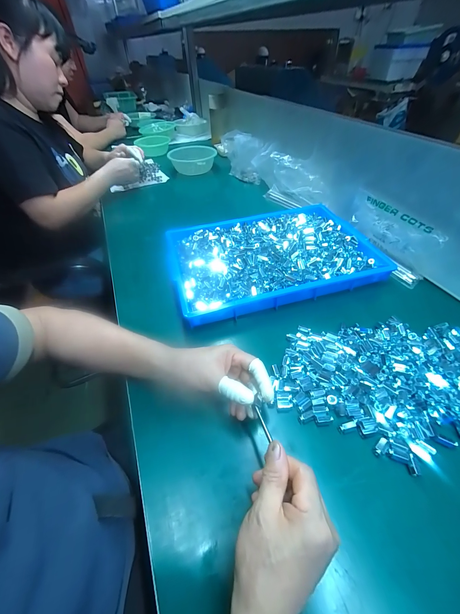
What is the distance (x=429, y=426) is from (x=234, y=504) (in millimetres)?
262

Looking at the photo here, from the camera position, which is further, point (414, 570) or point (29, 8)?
point (29, 8)

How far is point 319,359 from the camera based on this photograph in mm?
383

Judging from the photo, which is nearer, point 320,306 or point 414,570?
point 414,570

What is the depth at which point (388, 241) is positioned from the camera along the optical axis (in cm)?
52.3

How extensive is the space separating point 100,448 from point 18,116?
90.2 cm

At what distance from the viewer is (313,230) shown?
525mm

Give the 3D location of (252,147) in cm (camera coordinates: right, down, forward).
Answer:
(7.5, -54.5, 84.4)

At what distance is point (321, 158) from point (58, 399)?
1.381 meters

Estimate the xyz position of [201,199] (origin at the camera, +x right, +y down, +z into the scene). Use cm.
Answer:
(-11.2, -42.1, 97.2)

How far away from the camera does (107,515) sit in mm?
308

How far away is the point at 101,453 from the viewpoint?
15.68 inches

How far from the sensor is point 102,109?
1.893 metres

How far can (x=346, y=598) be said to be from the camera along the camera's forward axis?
0.751ft

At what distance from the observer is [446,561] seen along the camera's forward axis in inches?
9.80

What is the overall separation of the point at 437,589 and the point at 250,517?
20.1 cm

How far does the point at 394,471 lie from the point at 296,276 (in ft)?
1.042

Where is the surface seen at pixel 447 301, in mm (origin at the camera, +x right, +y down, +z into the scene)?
(413, -11, 471)

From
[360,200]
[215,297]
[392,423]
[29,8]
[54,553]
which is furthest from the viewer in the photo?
[29,8]

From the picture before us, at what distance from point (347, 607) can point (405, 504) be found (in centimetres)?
11.6

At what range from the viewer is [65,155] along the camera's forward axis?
0.781 meters

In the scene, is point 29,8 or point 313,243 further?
point 29,8

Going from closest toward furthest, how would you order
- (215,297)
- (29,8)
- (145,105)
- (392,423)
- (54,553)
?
(54,553) < (392,423) < (215,297) < (29,8) < (145,105)
